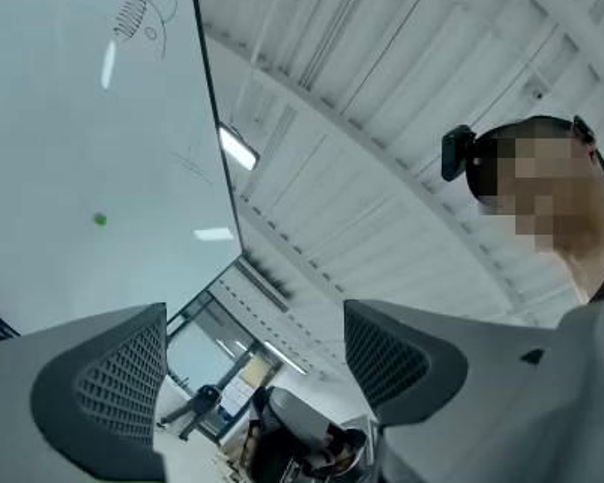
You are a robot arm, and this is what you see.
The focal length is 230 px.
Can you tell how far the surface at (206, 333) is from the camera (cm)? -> Depth: 484.3 cm.
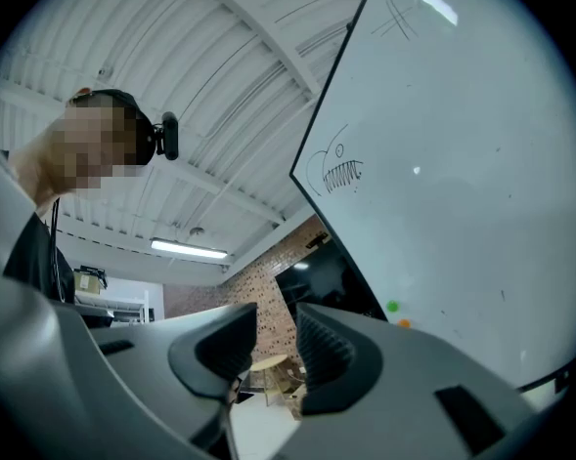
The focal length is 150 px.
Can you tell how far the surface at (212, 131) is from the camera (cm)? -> Depth: 122.5 cm.
